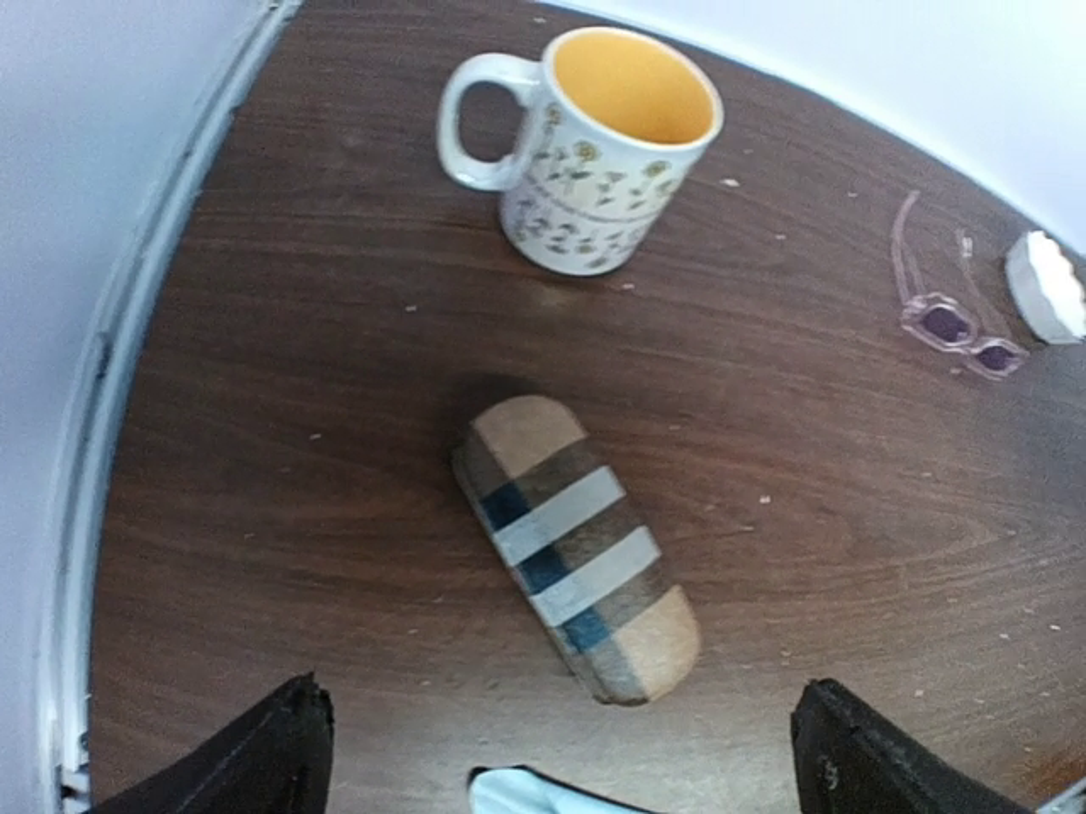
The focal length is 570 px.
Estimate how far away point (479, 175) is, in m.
0.297
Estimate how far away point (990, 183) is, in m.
0.551
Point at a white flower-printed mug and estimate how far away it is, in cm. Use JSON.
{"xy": [623, 114], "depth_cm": 28.1}
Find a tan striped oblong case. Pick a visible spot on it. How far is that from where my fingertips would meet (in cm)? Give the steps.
Where the fingertips would meet: pixel (564, 720), depth ≈ 9.3 cm
Tan striped oblong case: pixel (567, 533), depth ≈ 25.0 cm
Forward = object depth - fingertip depth = 25.0 - 9.3 = 15.7 cm
Right of the fingertips ≈ 0.3 cm
Down from the fingertips ≈ -0.5 cm
Distance = √(forward² + right² + down²) = √(15.7² + 0.3² + (-0.5)²) = 15.7 cm
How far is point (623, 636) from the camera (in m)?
0.243
